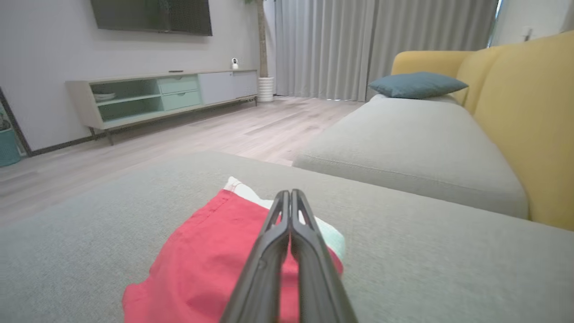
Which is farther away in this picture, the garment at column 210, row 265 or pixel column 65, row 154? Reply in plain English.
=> Comparing how far the garment at column 210, row 265 and pixel column 65, row 154 are from the camera, the farther is pixel column 65, row 154.
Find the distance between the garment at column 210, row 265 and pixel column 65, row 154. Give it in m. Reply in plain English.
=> A string stretched from the garment at column 210, row 265 to pixel column 65, row 154 would measure 2.17 m.
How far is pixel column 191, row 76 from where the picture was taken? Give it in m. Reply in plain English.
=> Pixel column 191, row 76 appears at a camera distance of 2.20 m.
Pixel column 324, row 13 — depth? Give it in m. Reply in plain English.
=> In camera coordinates, pixel column 324, row 13 has a depth of 3.26 m.
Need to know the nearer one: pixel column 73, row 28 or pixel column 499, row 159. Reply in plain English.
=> Between pixel column 499, row 159 and pixel column 73, row 28, the nearer to the camera turns out to be pixel column 499, row 159.
